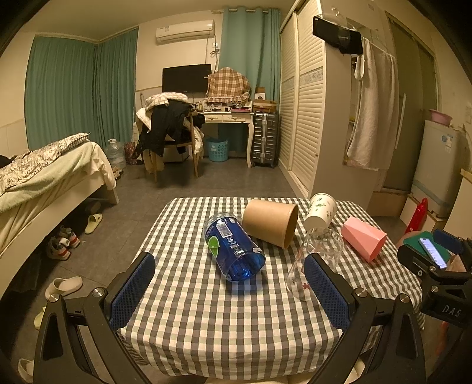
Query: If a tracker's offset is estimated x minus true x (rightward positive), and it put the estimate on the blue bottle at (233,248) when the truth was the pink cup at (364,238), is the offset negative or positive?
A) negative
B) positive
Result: A
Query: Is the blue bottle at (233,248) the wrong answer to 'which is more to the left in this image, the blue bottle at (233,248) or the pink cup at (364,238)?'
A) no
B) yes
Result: A
